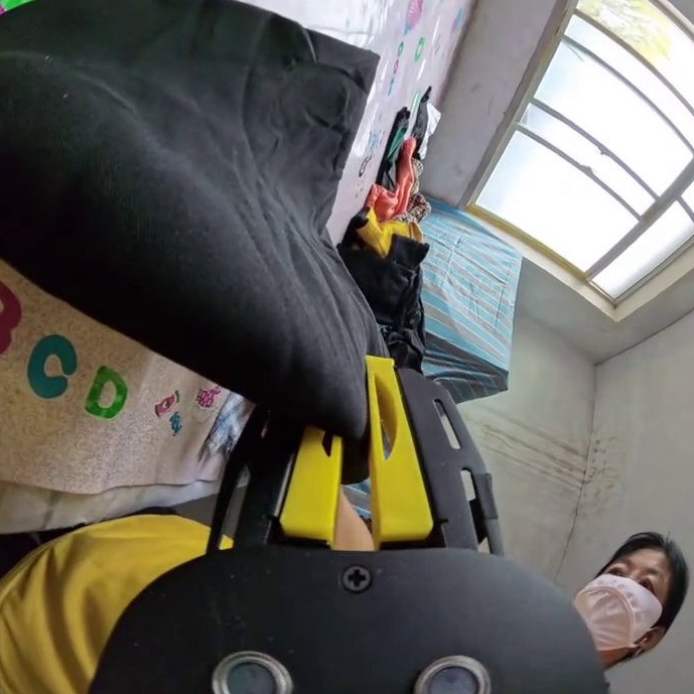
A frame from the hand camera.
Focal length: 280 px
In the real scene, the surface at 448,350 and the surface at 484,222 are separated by 1.60 m, point to point.
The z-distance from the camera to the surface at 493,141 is 1.60 m.
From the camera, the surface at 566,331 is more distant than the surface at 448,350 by 1.04 m.
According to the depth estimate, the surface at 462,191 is 2.07 m from the camera.
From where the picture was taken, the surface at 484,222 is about 2.35 m away.
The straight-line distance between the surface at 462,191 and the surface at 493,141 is 0.52 m.
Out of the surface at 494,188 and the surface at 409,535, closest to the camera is the surface at 409,535.
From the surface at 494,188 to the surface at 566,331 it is 1.75 m.
